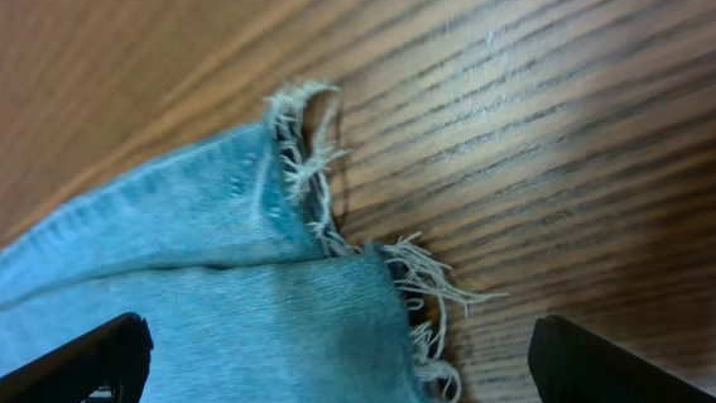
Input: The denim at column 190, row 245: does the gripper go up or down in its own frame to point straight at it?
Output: down
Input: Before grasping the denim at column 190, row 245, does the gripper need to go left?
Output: yes
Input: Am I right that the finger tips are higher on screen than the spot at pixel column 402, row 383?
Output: yes
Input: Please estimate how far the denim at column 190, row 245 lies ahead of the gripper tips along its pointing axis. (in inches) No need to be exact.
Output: 3 in
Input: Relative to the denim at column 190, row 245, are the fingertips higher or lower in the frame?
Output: lower
